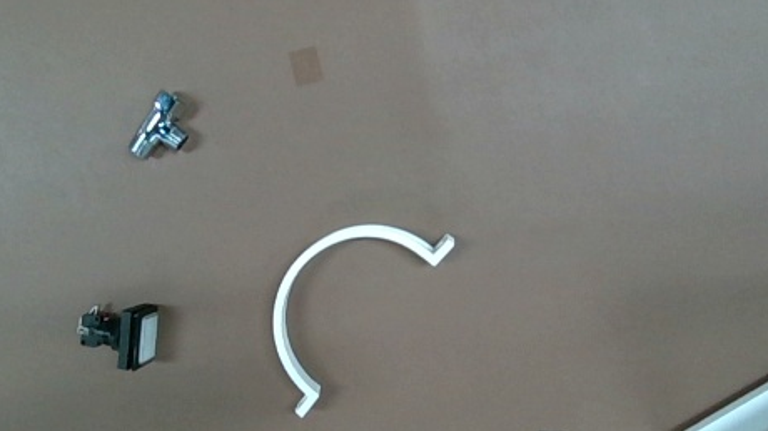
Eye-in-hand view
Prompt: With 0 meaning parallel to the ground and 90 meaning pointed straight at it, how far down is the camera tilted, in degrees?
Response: roughly 86°

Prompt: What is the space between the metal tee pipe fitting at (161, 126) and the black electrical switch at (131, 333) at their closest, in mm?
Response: roughly 123 mm

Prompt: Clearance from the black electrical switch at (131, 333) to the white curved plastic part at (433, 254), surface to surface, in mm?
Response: roughly 99 mm

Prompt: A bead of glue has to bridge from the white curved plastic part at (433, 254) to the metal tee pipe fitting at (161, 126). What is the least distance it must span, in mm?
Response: roughly 136 mm

